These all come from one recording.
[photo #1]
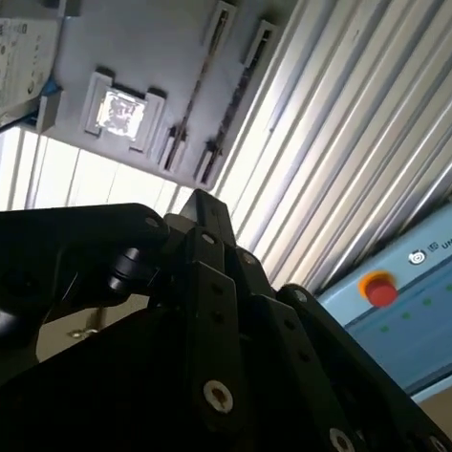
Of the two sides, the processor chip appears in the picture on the left.
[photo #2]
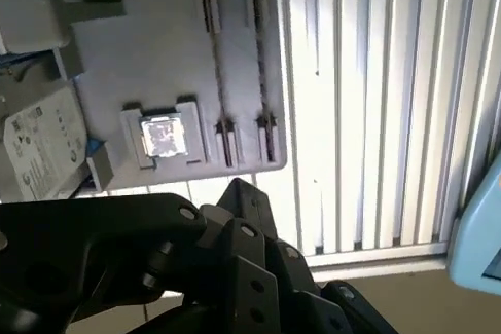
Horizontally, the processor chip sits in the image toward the left.
